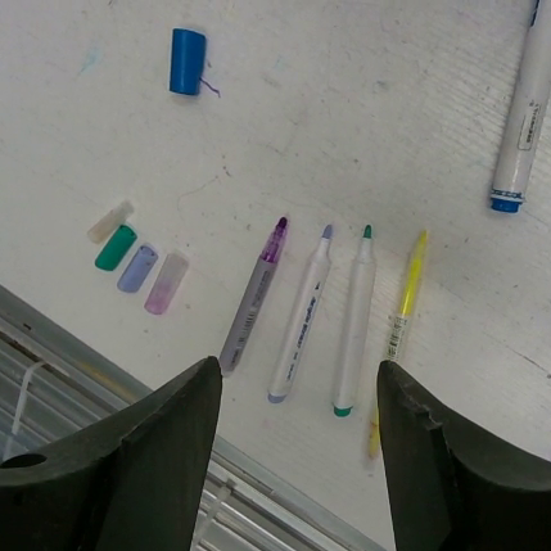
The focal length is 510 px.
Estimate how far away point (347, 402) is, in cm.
29.3
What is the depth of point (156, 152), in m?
0.29
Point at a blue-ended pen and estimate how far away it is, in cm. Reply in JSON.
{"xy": [524, 116], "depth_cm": 23.3}
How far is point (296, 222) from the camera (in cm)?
28.2
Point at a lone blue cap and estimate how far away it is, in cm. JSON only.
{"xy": [186, 61], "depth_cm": 26.2}
